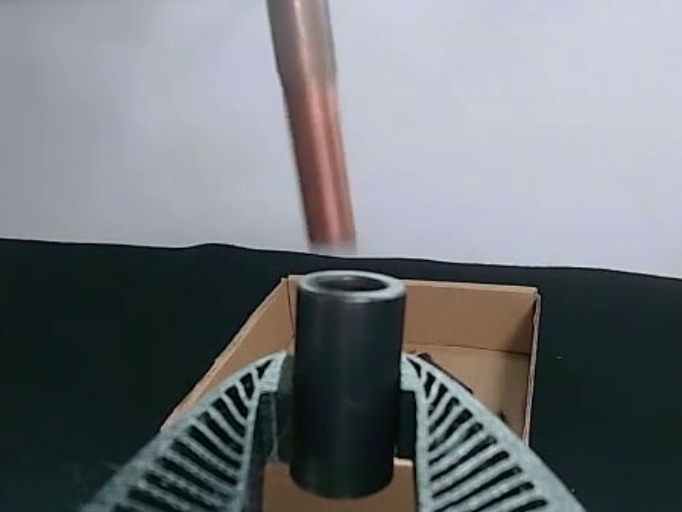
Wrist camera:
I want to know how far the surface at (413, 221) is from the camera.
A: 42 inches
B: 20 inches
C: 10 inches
B
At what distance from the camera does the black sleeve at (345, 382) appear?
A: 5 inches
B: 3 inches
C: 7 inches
A
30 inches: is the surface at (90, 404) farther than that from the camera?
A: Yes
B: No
B
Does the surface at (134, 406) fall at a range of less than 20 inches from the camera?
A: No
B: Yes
B
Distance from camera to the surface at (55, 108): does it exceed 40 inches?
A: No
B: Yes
A
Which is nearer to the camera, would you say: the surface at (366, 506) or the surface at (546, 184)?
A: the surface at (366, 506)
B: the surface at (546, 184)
A
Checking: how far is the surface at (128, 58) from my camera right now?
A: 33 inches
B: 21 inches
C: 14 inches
B
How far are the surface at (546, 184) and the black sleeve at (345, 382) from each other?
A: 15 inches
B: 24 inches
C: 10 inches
A
